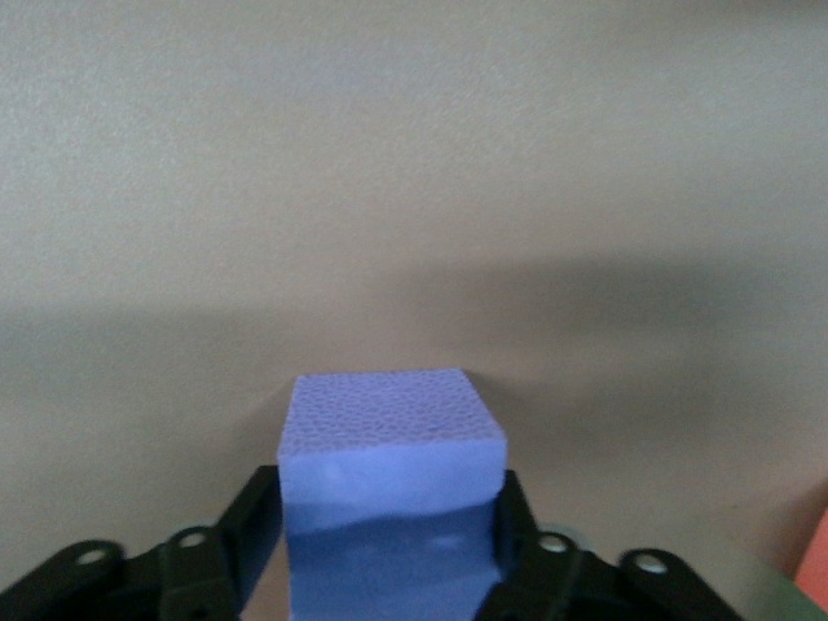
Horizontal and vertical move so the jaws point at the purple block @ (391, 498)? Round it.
0.00m to the right and 0.02m up
